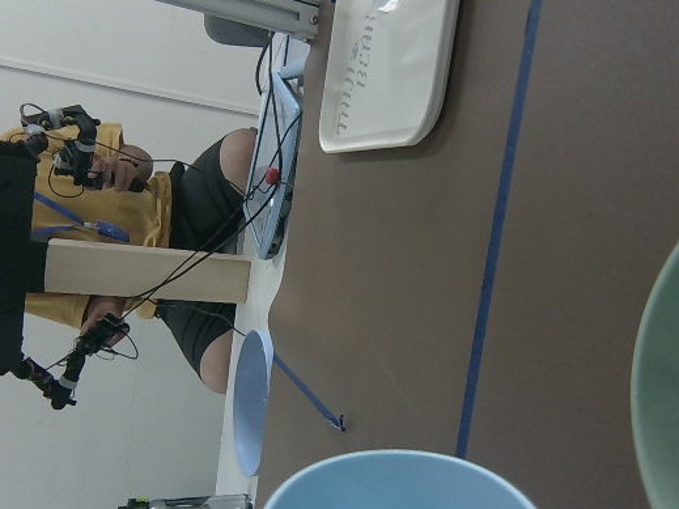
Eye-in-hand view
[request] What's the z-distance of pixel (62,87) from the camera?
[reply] 234.7 centimeters
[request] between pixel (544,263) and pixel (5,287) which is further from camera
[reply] pixel (5,287)
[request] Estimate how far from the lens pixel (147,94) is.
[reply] 244.8 centimeters
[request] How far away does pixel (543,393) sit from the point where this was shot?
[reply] 29.5 centimeters
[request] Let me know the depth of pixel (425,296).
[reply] 40.9 centimeters
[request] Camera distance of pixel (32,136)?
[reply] 118.5 centimeters
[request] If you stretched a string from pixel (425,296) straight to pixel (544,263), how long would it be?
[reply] 11.7 centimeters
